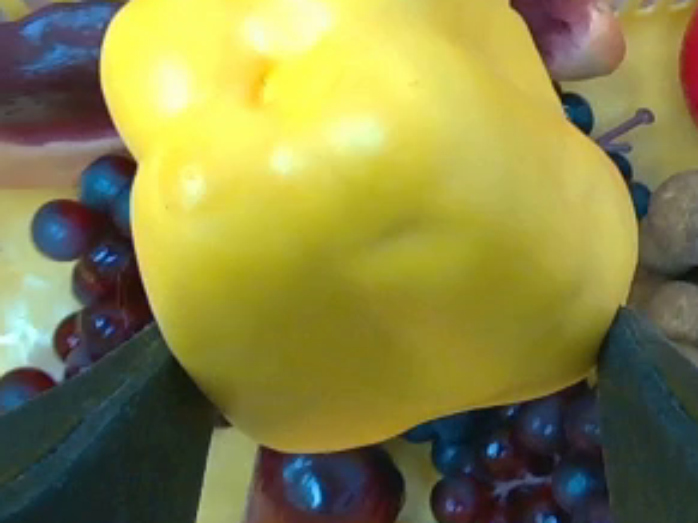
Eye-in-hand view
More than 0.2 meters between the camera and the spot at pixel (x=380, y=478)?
Yes.
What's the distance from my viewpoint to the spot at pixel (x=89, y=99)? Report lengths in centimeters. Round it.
Approx. 29 centimeters.
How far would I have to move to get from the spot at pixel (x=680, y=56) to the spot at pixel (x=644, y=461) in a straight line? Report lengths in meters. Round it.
Approx. 0.27 meters.
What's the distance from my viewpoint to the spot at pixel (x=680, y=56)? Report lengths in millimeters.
Approx. 347 millimeters.
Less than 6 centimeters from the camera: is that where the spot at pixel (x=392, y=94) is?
No.
